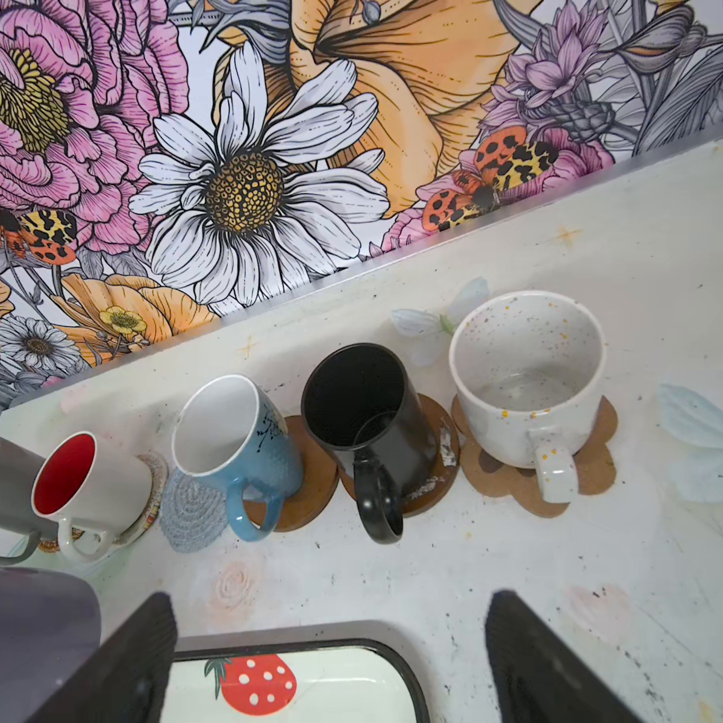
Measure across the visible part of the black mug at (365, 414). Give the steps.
Physical size: about 11.9 cm
Endpoints: (330, 354), (410, 492)
Size in pixels = sqrt((410 - 330)^2 + (492 - 354)^2) = 160 px
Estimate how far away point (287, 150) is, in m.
0.43
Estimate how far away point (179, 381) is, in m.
0.56
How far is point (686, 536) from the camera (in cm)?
25.5
